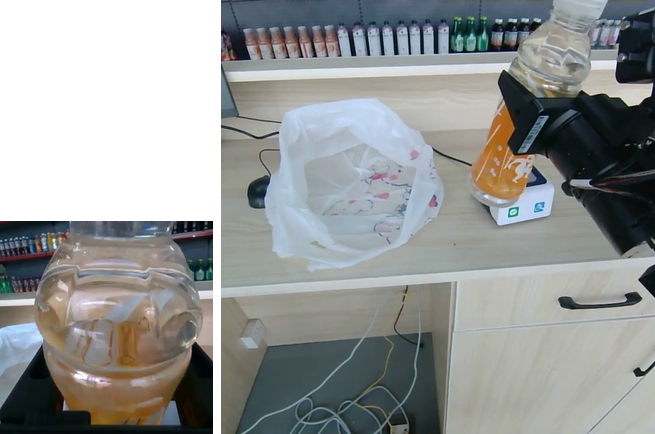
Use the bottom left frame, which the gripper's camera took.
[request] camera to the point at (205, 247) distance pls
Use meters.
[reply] Around 1.840 meters.
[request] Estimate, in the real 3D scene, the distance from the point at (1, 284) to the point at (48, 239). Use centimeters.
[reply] They're about 84.7 centimeters apart.
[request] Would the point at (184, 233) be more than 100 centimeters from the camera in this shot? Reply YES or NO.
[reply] YES
